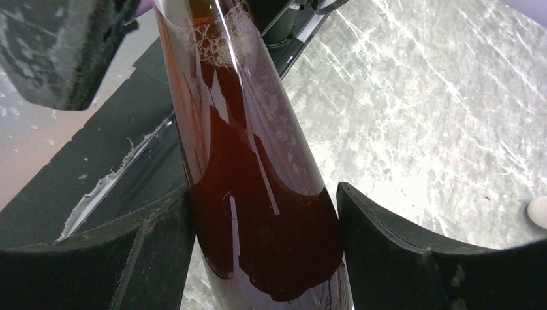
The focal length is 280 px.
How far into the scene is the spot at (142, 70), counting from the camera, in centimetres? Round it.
~28 centimetres
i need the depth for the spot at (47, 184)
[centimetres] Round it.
~24 centimetres
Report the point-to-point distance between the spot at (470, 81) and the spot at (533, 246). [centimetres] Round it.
~38 centimetres
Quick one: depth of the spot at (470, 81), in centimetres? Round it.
~34 centimetres
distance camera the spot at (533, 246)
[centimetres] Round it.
~4 centimetres
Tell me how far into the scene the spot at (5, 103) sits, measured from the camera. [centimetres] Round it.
~26 centimetres
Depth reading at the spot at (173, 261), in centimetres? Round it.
~11 centimetres
